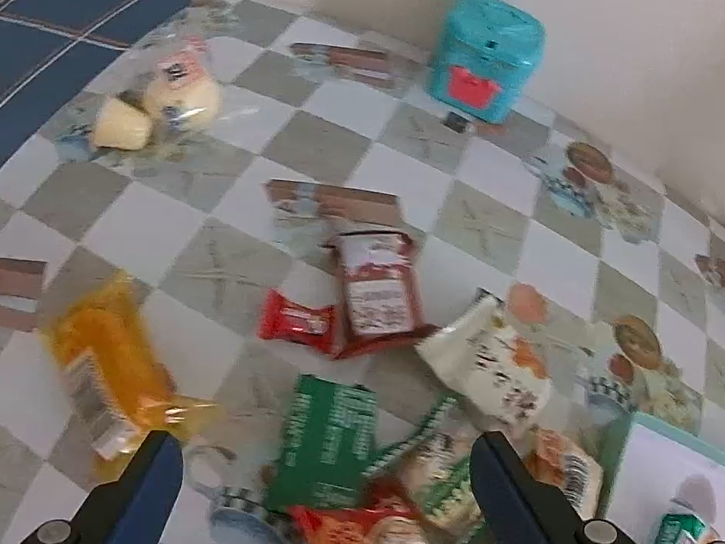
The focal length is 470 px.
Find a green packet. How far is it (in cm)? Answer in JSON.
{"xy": [331, 419], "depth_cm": 22.9}
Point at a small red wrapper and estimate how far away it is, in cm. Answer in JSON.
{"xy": [284, 319], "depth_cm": 25.8}
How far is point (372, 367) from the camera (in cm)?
26.9
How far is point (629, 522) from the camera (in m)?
0.239
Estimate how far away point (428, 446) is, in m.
0.223
